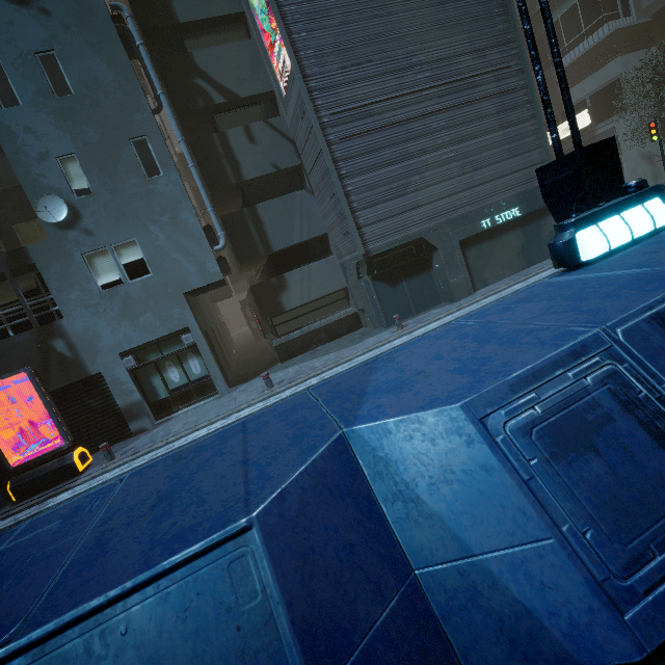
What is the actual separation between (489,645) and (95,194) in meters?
13.9

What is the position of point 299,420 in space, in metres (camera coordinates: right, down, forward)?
(-0.19, 0.52, 1.97)

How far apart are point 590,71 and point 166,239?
129ft

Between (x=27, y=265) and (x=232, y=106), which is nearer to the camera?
(x=27, y=265)

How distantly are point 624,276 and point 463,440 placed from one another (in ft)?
6.07

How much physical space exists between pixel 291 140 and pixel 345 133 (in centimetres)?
347

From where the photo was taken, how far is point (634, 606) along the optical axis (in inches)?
43.6

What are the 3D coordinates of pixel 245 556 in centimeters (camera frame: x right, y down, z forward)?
(-31, 80, 118)

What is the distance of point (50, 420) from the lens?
11000mm

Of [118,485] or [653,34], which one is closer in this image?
[118,485]

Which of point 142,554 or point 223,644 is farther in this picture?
point 142,554

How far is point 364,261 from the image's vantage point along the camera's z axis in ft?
40.5

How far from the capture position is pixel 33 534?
182 centimetres

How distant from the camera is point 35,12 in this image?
33.4ft

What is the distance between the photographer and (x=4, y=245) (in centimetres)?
1367

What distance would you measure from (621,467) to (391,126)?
13176 mm

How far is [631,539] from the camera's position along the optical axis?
1203 millimetres

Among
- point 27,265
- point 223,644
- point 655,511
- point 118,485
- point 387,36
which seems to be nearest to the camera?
point 223,644

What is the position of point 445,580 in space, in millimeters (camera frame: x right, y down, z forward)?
(444, 977, 1311)

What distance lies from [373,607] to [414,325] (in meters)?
11.0

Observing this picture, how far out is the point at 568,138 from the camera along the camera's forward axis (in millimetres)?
30609

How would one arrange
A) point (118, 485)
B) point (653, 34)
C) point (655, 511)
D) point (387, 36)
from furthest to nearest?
point (653, 34) → point (387, 36) → point (118, 485) → point (655, 511)

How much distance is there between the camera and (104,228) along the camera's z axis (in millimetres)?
10992
